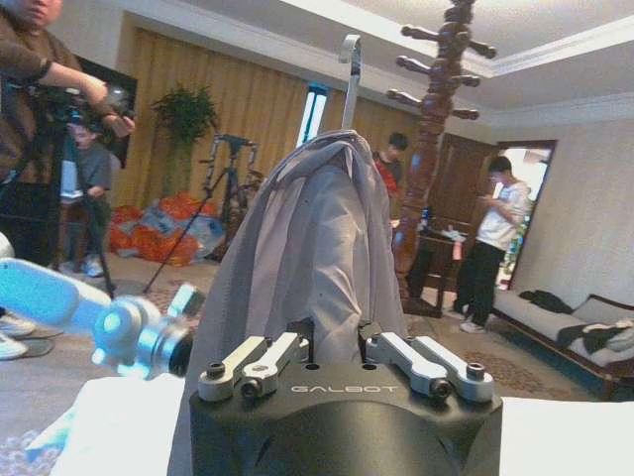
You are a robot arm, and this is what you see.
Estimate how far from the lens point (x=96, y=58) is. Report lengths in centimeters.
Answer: Roughly 386.4 centimeters.
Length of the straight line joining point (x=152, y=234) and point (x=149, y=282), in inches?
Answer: Roughly 27.5 inches in a straight line.
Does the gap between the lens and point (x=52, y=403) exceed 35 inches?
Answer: Yes
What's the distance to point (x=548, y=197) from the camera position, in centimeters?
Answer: Approximately 423.3 centimeters.
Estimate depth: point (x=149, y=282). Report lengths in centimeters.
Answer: Approximately 304.1 centimeters.
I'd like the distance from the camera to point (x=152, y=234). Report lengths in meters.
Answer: It's about 3.588 meters away.
